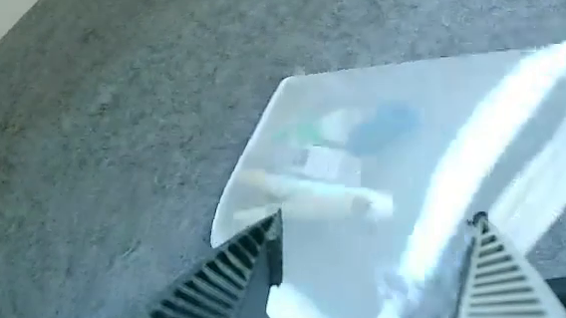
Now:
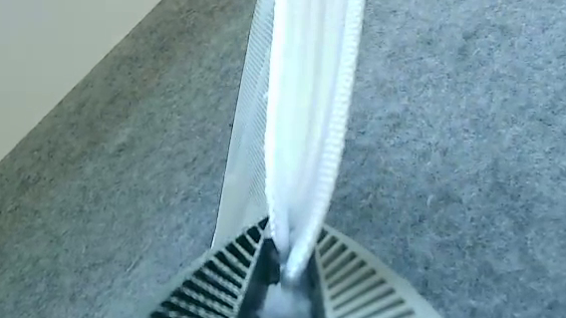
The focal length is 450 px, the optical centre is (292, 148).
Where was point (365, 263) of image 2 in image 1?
on the gripper
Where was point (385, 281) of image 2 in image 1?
on the gripper
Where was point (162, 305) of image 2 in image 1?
on the gripper
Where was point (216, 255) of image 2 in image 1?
on the gripper
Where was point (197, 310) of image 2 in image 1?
on the gripper
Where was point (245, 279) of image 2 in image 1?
on the gripper
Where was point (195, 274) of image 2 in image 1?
on the gripper
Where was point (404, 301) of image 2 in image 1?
on the gripper
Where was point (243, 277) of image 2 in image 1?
on the gripper
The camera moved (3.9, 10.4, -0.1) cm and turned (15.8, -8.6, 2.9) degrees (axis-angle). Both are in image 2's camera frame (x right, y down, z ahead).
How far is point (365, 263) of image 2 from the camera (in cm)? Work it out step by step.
In image 1: it moves with the camera, so can't triangulate
Depth by eye ≈ 10.4 cm
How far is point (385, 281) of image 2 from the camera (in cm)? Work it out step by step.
In image 1: it moves with the camera, so can't triangulate
Depth by eye ≈ 9.8 cm
